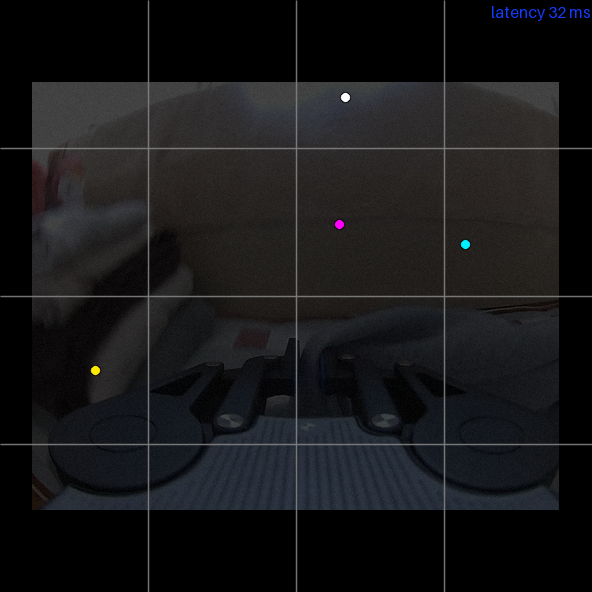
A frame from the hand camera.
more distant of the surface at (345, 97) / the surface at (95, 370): the surface at (345, 97)
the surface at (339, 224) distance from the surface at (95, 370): 49.5 cm
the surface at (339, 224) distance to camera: 51.0 cm
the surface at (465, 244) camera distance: 49.4 cm
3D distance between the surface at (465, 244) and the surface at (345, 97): 40.8 cm
